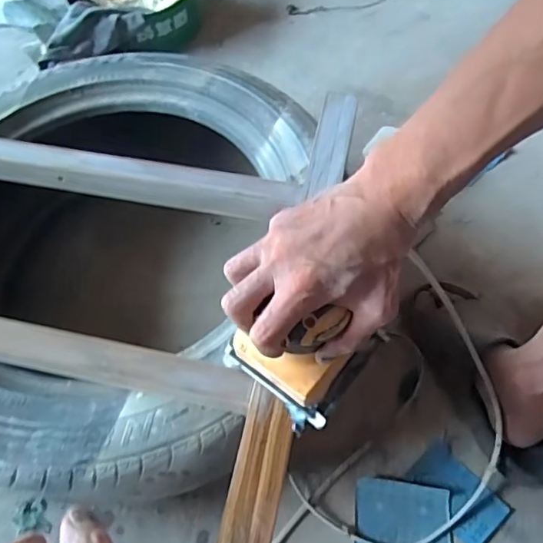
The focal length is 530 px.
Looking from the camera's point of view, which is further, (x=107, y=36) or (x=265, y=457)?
(x=107, y=36)

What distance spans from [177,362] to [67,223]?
0.460m

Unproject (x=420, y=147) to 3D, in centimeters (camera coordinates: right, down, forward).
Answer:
(9.2, -7.7, 32.6)

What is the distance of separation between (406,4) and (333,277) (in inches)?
38.94

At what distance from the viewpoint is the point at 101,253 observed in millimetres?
841

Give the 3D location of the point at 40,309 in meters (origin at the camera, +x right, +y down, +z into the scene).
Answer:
(-0.359, 0.059, 0.819)

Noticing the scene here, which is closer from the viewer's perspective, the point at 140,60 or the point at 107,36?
the point at 140,60

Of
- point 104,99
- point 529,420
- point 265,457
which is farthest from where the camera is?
point 104,99

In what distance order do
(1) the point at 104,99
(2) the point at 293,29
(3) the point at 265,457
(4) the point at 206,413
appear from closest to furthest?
(3) the point at 265,457, (4) the point at 206,413, (1) the point at 104,99, (2) the point at 293,29

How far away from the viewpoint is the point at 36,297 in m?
0.821

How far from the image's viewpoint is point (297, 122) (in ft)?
2.212

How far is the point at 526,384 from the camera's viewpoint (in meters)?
0.596

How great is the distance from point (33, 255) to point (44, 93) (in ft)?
0.824

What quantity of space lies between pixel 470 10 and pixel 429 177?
93.0cm

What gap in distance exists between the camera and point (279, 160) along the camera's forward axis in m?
0.656

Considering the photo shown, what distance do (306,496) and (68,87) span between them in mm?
622

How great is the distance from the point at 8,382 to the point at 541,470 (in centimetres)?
60.4

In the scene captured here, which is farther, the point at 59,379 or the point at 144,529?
the point at 144,529

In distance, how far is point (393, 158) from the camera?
0.338 meters

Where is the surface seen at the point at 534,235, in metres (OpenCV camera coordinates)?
(0.403, -0.056, 0.808)

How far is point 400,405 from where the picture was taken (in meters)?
0.695

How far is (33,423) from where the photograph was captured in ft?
1.626

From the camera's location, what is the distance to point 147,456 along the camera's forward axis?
489 millimetres
